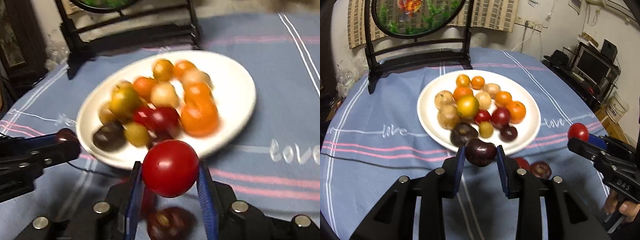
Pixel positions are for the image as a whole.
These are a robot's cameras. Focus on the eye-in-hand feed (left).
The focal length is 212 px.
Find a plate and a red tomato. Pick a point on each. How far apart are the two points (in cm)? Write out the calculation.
Plate: pixel (238, 75), depth: about 29.4 cm
Red tomato: pixel (170, 167), depth: about 10.2 cm
Gap across the image: about 12.8 cm
Depth gap = 29.4 - 10.2 = 19.2 cm
Total distance = sqrt(gap across the image^2 + depth gap^2) = sqrt(12.8^2 + 19.2^2) = 23.1 cm
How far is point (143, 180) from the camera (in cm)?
10.7
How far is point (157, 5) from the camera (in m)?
1.051
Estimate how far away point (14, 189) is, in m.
0.100
